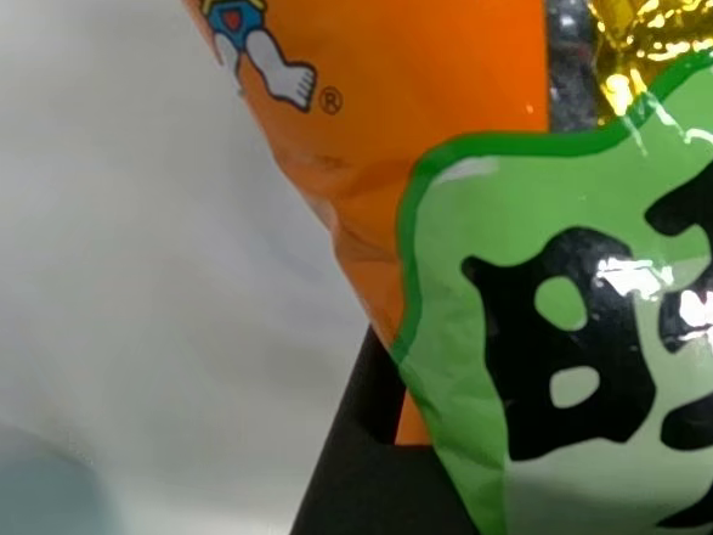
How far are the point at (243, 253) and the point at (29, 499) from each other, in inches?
4.3 inches

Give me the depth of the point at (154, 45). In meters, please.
0.288 meters

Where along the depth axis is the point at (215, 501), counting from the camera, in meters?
0.293 meters

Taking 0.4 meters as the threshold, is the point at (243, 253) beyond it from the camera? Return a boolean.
False

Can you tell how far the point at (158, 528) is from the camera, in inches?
11.8 inches

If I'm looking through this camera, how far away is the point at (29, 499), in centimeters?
28.9 centimeters

